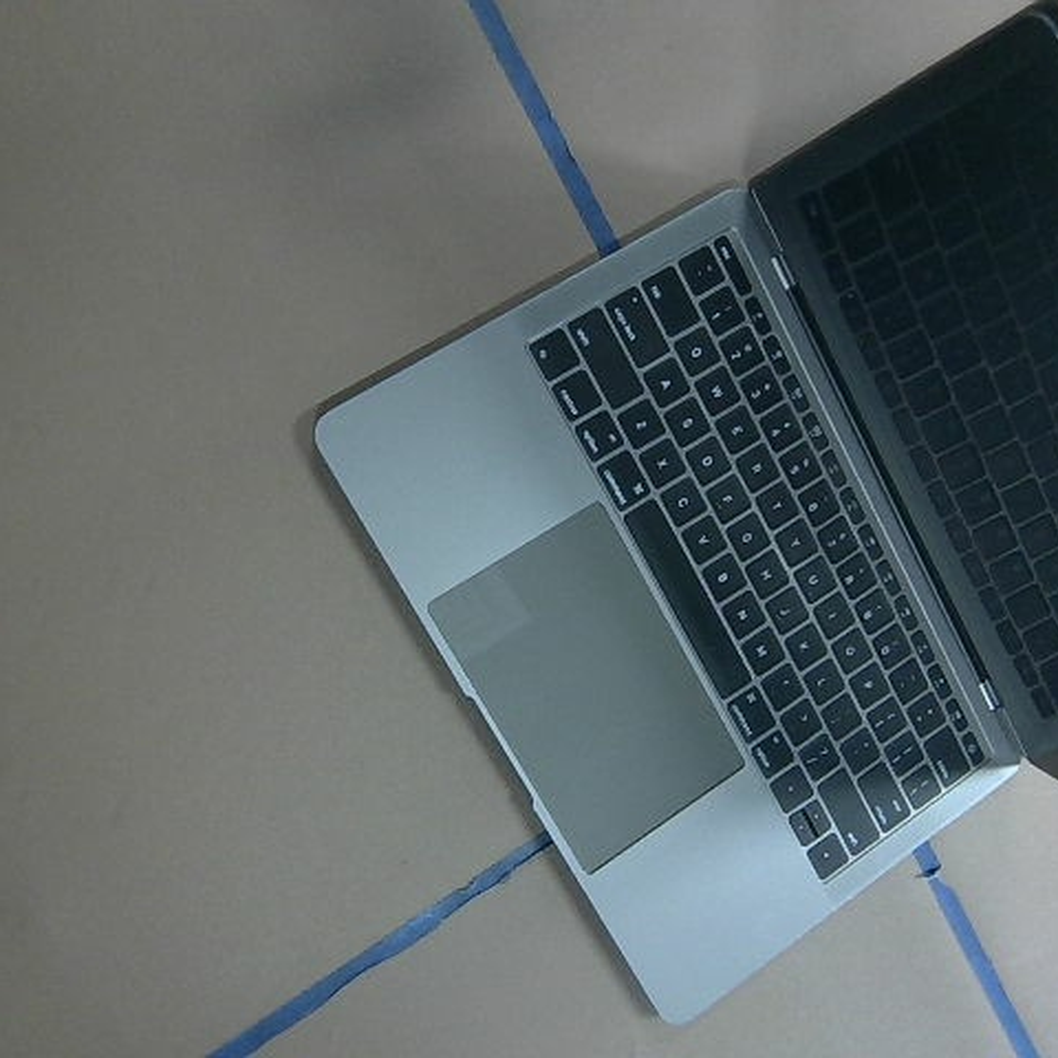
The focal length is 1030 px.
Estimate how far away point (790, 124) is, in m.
0.45
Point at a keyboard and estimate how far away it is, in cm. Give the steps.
Position in the image: (677, 386)
Opposite edges: (628, 289), (907, 817)
Size in the image = √((907 − 628)² + (817 − 289)²) = 597 px
True size ≈ 27.5 cm
Depth = focal length × true size ÷ size in the image = 1030 × 27.5 ÷ 597 = 47.4 cm
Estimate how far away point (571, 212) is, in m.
0.42
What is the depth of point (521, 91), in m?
0.42
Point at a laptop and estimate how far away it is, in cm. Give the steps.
Position in the image: (838, 505)
Opposite edges: (685, 212), (1005, 781)
Size in the image = √((1005 − 685)² + (781 − 212)²) = 653 px
True size ≈ 30.6 cm
Depth = focal length × true size ÷ size in the image = 1030 × 30.6 ÷ 653 = 48.3 cm
